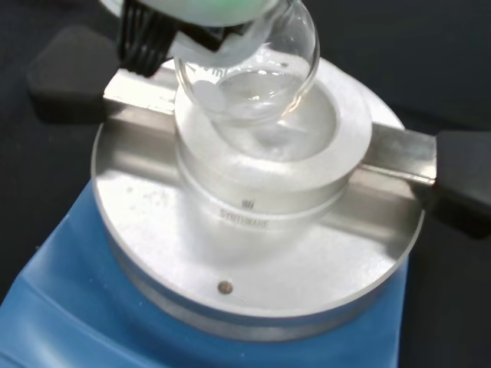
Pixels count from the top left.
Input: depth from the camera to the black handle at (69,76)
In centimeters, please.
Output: Somewhere near 18.3 centimeters.
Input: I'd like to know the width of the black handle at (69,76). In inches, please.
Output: That'd be about 1.2 inches.
